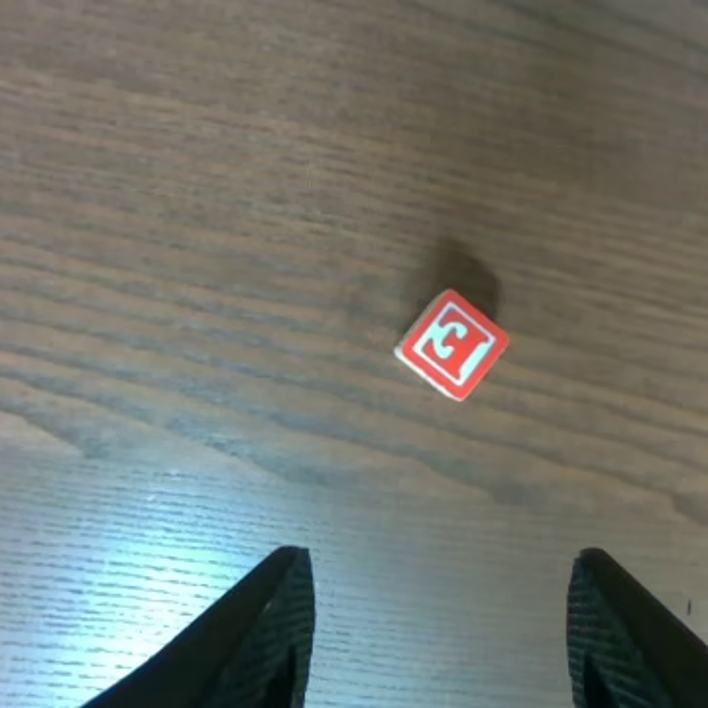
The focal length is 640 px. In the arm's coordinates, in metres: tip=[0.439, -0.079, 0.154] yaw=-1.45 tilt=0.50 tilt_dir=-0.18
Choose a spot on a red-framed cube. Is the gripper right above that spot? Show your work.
Red-framed cube: at (455, 343)
Spot straight below the gripper: (367, 448)
Error right in the picture: about 0.029 m
Error up in the picture: about 0.042 m
Picture right, in the arm's axes = (cos(yaw), sin(yaw)) = (cos(-1.45), sin(-1.45)) = (0.121, -0.993)
Picture up, in the arm's axes = (-sin(yaw), cos(yaw)) = (0.993, 0.121)
Move = error right * picture right + error up * picture up = 0.029 * (0.121, -0.993) + 0.042 * (0.993, 0.121) = (0.045, -0.024) m
New position = tip + move = (0.439, -0.079) + (0.045, -0.024) = (0.484, -0.103) m
Length of the move = sqrt(0.045^2 + (-0.024)^2) = 0.051 m
Lined up (within 0.02 m)? 0.051 >= 0.02, so no
